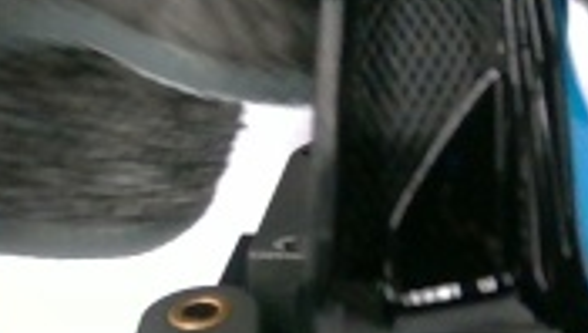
Prompt: Please report how much more distance separates the camera from the spot at pixel (183, 250) than from the spot at pixel (539, 297). Give it in centimetres.
Response: 14.8 centimeters

Prompt: Please report how much more distance separates the camera from the spot at pixel (132, 274) than from the spot at pixel (552, 314). Give it in centimetres.
Response: 14.6 centimeters

Prompt: what is distance of the spot at pixel (431, 331) to the camera
Give it in centimetres.
Response: 6.3 centimeters

Prompt: Measure the spot at pixel (132, 274) to the spot at pixel (183, 250), straight line. Give it in centimetres.
Response: 1.5 centimeters

Prompt: Estimate how far the spot at pixel (552, 314) lies from the spot at pixel (431, 186) in the physical scene. Give it in centimetres.
Response: 1.6 centimeters

Prompt: I want to know how far the spot at pixel (509, 274) is from the camera. Give it in centimetres.
Response: 6.3 centimeters

Prompt: How far off is the spot at pixel (431, 186) from whoever took this picture in centimetres?
Response: 6.4 centimeters

